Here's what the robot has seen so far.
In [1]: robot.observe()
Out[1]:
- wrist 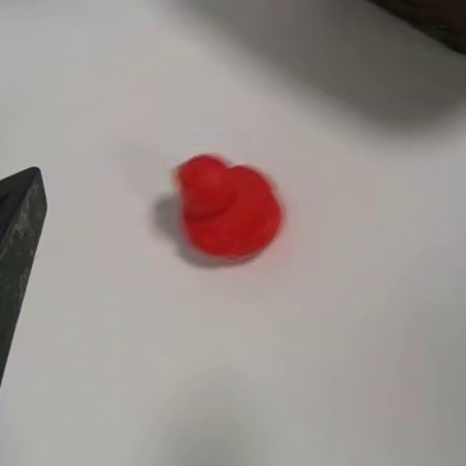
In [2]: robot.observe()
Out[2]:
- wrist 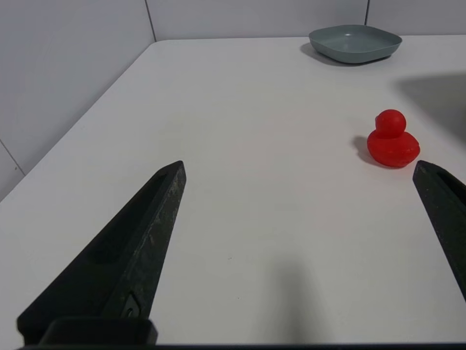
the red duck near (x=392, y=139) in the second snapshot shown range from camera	29.2 centimeters.
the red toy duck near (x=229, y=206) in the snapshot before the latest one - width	4.6 centimeters.
